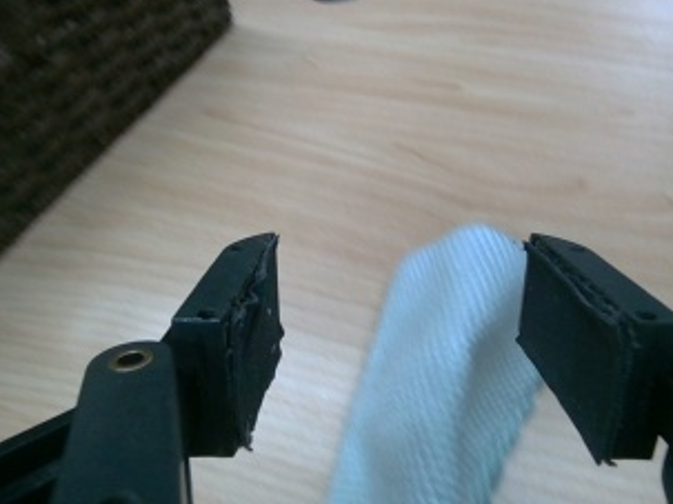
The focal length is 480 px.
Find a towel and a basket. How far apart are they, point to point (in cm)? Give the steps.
Towel: at (434, 380), depth ≈ 16.3 cm
Basket: at (54, 72), depth ≈ 23.2 cm
Gap in the image plane ≈ 21.5 cm
Depth gap = 23.2 - 16.3 = 6.9 cm
Distance = sqrt(gap in the image plane^2 + depth gap^2) = sqrt(21.5^2 + 6.9^2) = 22.6 cm
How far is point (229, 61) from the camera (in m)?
0.315
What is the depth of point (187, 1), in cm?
29.5
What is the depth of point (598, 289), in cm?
7.6
